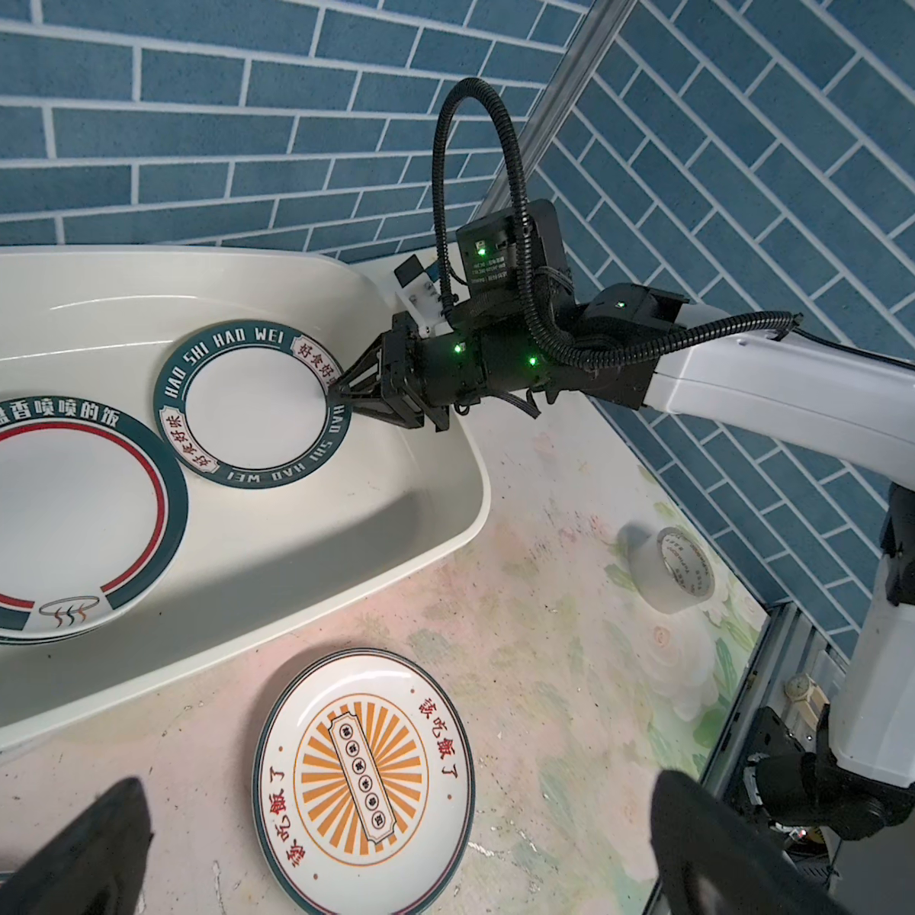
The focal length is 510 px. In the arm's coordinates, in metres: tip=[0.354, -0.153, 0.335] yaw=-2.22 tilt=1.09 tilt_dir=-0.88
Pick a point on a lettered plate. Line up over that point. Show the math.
Lettered plate: pixel (33, 519)
Going straight down, the gripper lands at: (196, 846)
Gap right in the image ≈ -0.153 m
Gap up in the image ≈ 0.187 m
Image right, in the arm's axes = (cos(yaw), sin(yaw)) = (cos(-2.22), sin(-2.22)) = (-0.605, -0.797)
Image up, in the arm's axes = (-sin(yaw), cos(yaw)) = (0.797, -0.605)
Move = gap right × image right + gap up × image up = -0.153 × (-0.605, -0.797) + 0.187 × (0.797, -0.605) = (0.242, 0.009) m
Target = tip + move = (0.354, -0.153) + (0.242, 0.009) = (0.596, -0.144) m
Distance to move = √(0.242² + 0.009²) = 0.242 m
Lined up before moving (within 0.02 m)? 0.242 ≥ 0.02, so no
